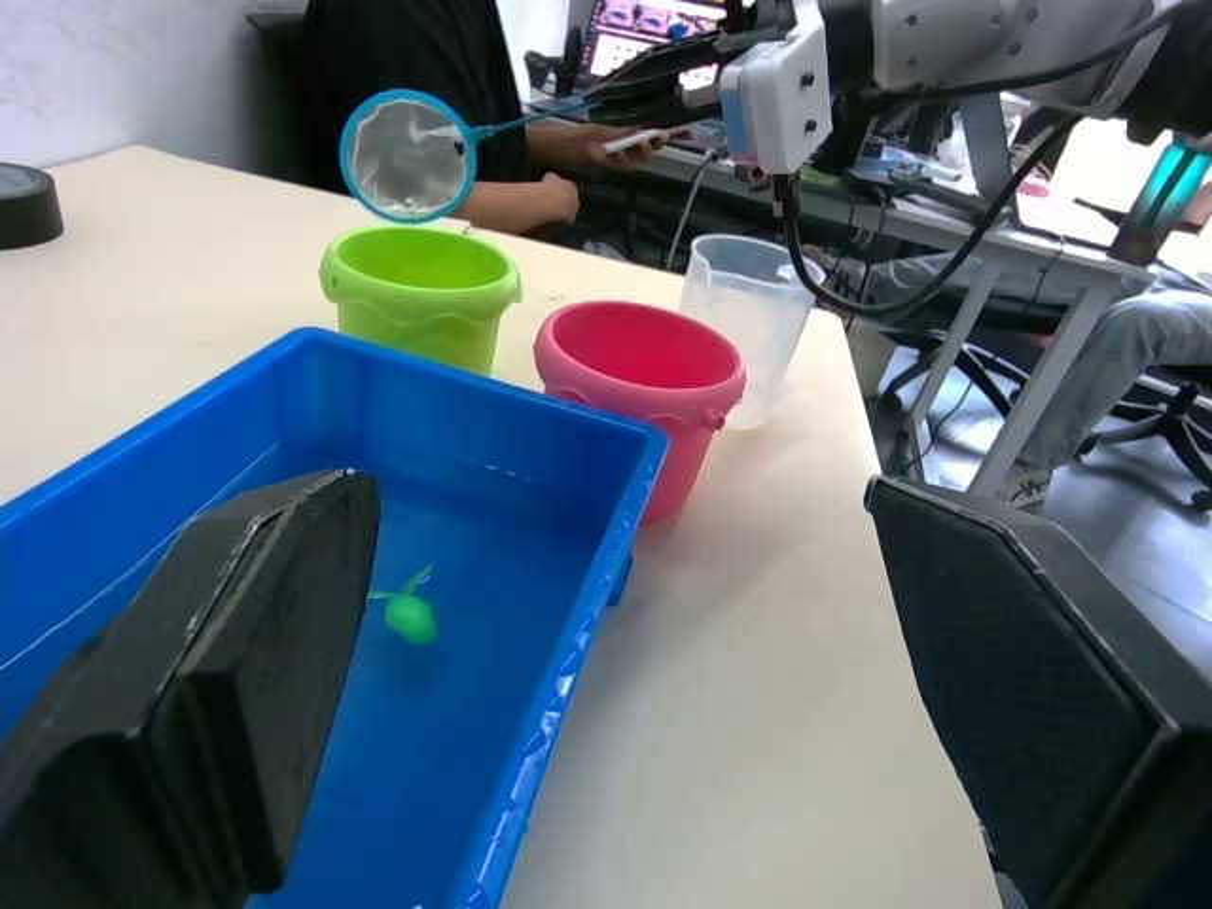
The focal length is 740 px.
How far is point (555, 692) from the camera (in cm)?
19.5
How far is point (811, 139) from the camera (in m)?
0.289
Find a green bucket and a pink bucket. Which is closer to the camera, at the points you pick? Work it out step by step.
Green bucket: at (419, 292), depth ≈ 36.7 cm
Pink bucket: at (650, 364), depth ≈ 41.1 cm
Comparison: 36.7 < 41.1
Closer: green bucket
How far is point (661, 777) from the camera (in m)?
0.254
